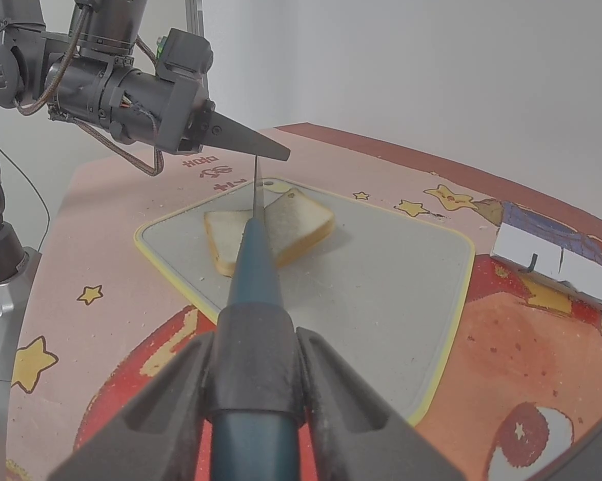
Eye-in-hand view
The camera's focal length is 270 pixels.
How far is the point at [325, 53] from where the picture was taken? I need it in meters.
Approx. 0.564 meters
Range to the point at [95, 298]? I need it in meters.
Approx. 0.158 meters
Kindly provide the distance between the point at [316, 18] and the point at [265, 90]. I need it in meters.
Approx. 0.328 meters
